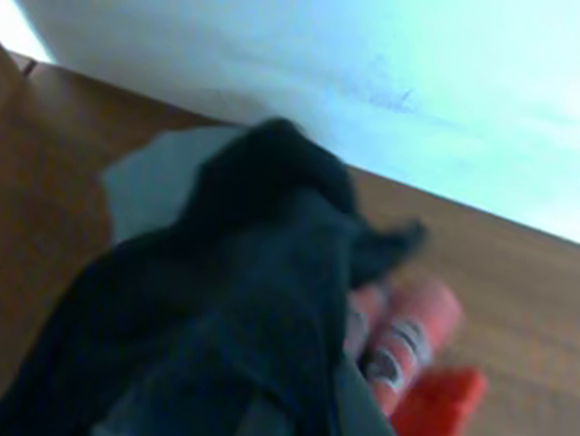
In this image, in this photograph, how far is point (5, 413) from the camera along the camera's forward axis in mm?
423

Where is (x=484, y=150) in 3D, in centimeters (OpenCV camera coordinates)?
(16.8, -5.8, 42.5)

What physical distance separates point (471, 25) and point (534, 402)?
0.331m

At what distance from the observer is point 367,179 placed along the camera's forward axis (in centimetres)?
52.9

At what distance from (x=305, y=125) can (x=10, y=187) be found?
307 millimetres

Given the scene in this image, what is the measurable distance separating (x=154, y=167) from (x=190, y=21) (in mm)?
159

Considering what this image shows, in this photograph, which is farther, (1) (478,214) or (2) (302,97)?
(1) (478,214)

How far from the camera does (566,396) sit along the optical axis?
17.49 inches

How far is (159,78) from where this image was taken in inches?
20.96

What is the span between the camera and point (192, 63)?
1.582ft

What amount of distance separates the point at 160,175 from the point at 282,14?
0.715 ft

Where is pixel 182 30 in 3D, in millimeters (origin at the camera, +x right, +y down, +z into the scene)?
(-94, -165, 443)

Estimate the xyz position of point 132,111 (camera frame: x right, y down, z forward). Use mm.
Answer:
(-172, -118, 562)

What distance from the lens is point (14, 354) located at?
0.462 m

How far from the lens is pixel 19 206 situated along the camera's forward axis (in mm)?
518

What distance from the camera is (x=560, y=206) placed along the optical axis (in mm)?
458

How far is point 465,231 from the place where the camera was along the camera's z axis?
0.506 m

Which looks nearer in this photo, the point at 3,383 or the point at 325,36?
the point at 325,36

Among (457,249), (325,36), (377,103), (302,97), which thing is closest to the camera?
(325,36)

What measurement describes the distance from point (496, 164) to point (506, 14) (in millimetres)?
167

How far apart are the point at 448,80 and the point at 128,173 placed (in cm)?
32.9

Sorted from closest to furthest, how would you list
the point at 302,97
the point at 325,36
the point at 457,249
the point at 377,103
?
the point at 325,36
the point at 377,103
the point at 302,97
the point at 457,249

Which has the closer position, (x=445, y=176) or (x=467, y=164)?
(x=467, y=164)
